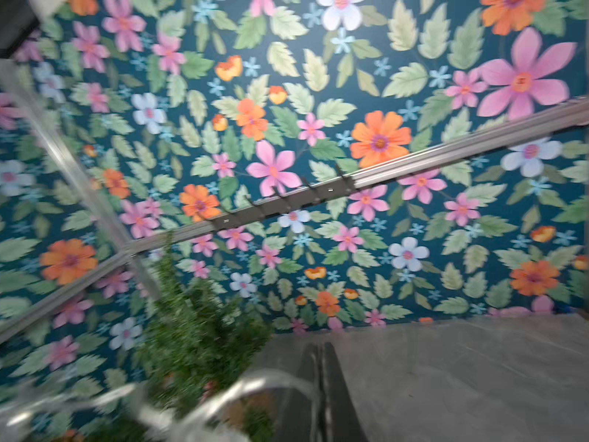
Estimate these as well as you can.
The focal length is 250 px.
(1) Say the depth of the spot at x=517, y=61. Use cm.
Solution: roughly 35.3 centimeters
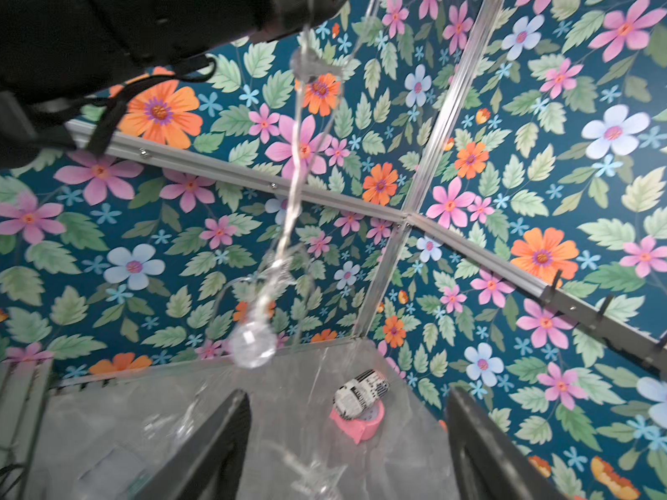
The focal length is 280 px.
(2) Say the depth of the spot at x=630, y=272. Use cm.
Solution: roughly 46.4 centimeters
